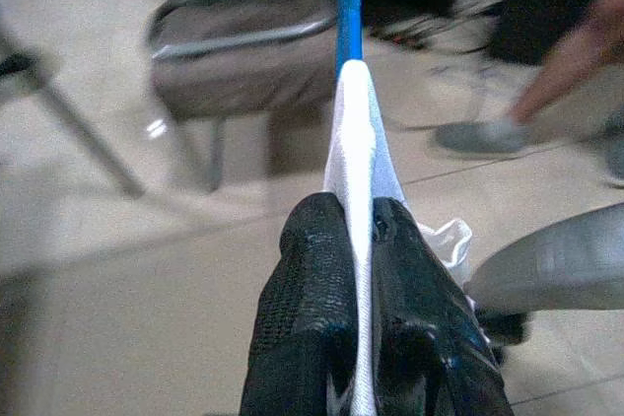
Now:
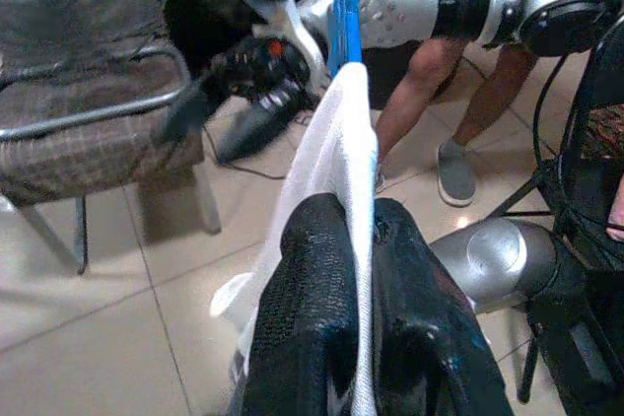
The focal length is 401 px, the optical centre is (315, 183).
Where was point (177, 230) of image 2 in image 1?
[301, 165]
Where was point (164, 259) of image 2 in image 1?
[285, 191]
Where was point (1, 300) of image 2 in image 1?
[151, 201]
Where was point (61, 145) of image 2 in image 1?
[214, 66]
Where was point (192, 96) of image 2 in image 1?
moved
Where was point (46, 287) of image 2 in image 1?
[185, 197]
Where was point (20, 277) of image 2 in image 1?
[166, 185]
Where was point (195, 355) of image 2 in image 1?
hidden
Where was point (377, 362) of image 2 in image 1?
on the gripper
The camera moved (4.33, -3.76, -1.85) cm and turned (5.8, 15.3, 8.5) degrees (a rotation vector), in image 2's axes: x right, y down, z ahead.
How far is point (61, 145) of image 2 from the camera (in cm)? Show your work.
Match in image 1: (214, 66)
Lens distortion: small
Without the rotation = (214, 66) rotated by (-5.8, -15.3, -8.5) degrees = (78, 124)
Shift in y = 124 - 145 = -21 px
Pixels from centre = 124 - 183 = -59 px
Depth = (focal length · move down - pixels from centre · move ahead) / shift = (401 · (-3.76) - (-59) · (-1.85)) / (-21) = (-1507.76 - 109.15) / (-21) = -1616.91 / (-21) = 77.0 cm
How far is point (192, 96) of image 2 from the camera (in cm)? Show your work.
Match in image 1: it moved, so can't triangulate
Depth by eye ≈ 30.2 cm
